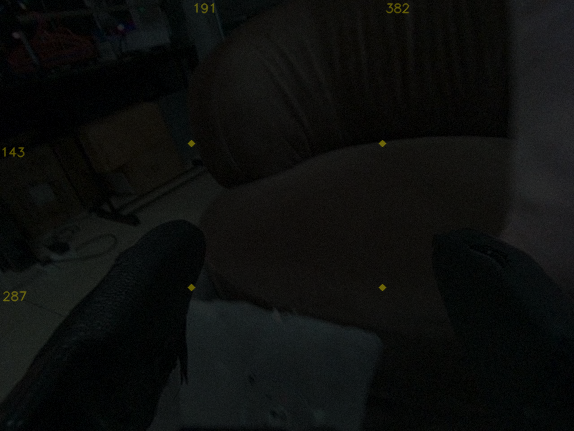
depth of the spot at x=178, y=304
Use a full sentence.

Looking through the camera, the spot at x=178, y=304 is about 0.082 metres away.

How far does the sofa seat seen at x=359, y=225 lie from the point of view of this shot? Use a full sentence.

From the look of it, the sofa seat seen at x=359, y=225 is 0.482 metres from the camera.

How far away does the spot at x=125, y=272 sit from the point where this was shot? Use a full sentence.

From the look of it, the spot at x=125, y=272 is 0.068 metres from the camera.

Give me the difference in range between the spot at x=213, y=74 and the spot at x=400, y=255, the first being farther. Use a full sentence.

The range offset of the spot at x=213, y=74 beyond the spot at x=400, y=255 is 0.300 metres.

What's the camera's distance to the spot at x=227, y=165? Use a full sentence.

Relative to the camera, the spot at x=227, y=165 sits at a depth of 0.745 metres.

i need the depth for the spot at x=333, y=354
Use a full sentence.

The scene depth at the spot at x=333, y=354 is 0.378 metres.

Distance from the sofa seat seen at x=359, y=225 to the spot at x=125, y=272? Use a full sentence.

The distance separating the spot at x=125, y=272 and the sofa seat seen at x=359, y=225 is roughly 0.432 metres.

